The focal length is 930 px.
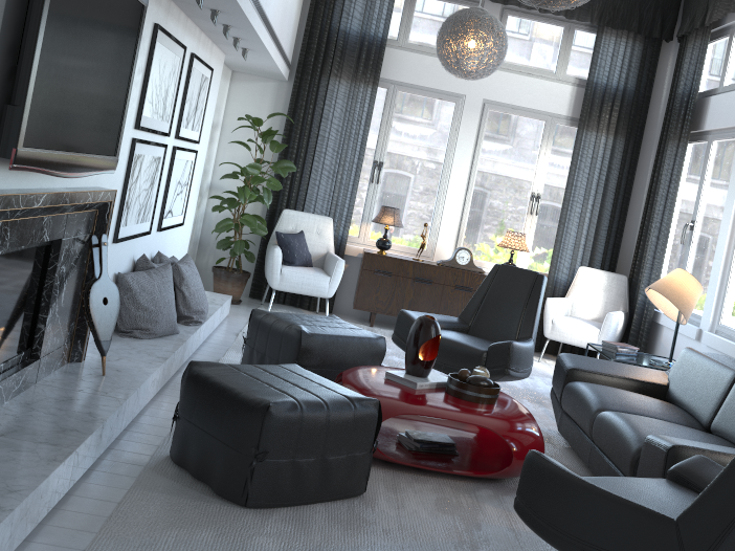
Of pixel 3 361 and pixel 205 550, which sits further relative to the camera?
pixel 3 361

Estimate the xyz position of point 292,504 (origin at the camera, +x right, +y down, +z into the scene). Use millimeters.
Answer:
(-259, 794, 3310)

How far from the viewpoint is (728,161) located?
22.0ft

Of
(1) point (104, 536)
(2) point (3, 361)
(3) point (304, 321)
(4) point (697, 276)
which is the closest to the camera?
(1) point (104, 536)

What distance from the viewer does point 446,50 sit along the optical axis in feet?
21.8

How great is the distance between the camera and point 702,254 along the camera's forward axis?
6.90 metres

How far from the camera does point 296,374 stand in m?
3.70

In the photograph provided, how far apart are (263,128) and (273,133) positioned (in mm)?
579

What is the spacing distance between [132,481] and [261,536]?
57 centimetres

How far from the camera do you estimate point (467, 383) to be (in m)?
4.12

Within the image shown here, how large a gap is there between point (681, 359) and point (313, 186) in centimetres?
384

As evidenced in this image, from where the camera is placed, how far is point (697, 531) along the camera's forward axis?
248 cm

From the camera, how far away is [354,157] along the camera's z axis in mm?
7927

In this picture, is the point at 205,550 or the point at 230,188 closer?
the point at 205,550

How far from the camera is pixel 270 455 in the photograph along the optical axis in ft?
10.5

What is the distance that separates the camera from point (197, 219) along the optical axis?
25.5ft

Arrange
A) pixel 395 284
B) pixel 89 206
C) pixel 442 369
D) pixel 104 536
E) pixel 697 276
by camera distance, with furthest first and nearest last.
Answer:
pixel 395 284 → pixel 697 276 → pixel 442 369 → pixel 89 206 → pixel 104 536

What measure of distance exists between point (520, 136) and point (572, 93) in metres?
0.59

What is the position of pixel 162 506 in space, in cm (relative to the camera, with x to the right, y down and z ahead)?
(-66, 75, 310)

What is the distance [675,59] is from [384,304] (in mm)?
3375

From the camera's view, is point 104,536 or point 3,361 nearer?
point 104,536

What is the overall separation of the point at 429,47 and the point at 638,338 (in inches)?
119

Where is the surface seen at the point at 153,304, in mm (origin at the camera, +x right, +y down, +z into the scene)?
(-1111, 146, 4901)
